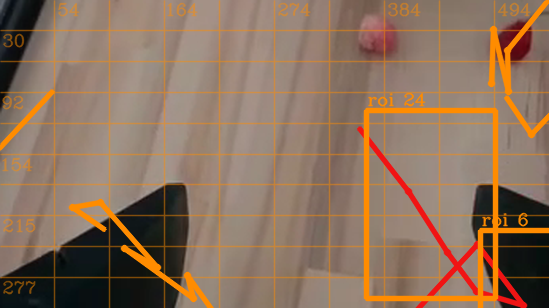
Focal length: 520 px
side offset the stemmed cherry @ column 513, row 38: 13.8cm right
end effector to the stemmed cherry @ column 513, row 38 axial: 23.7cm
